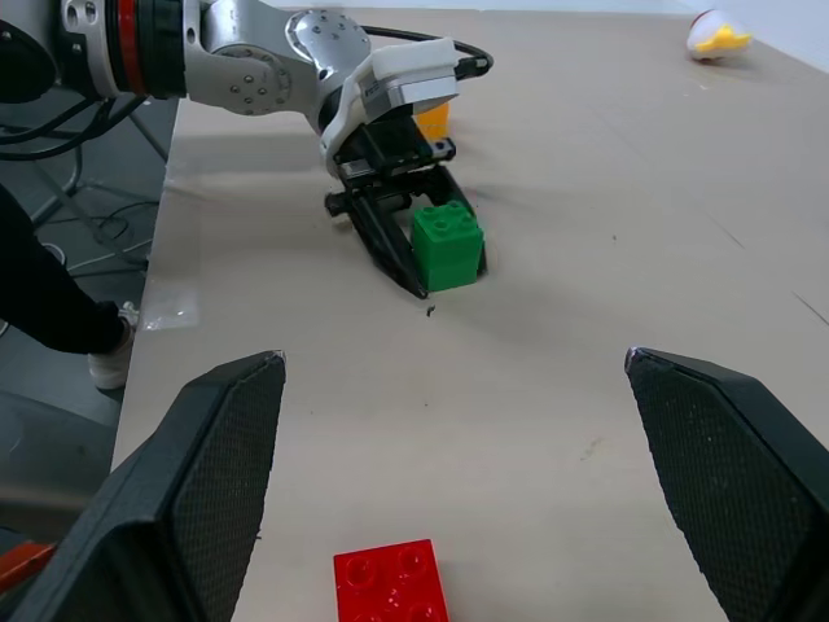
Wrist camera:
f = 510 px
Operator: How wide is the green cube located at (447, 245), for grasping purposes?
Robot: about 4.2 cm
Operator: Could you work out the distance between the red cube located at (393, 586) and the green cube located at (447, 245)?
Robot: about 17.6 cm
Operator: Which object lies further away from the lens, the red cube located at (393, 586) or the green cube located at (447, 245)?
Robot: the green cube
